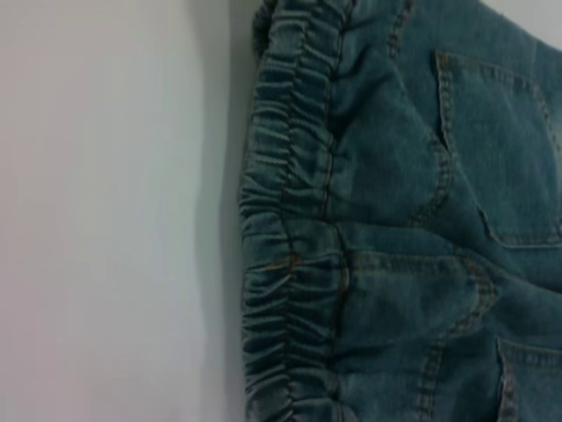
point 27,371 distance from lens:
16.9 cm
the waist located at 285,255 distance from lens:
21.8 cm
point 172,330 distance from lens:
19.7 cm
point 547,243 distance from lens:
33.0 cm
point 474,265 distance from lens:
27.3 cm
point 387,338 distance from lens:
23.2 cm
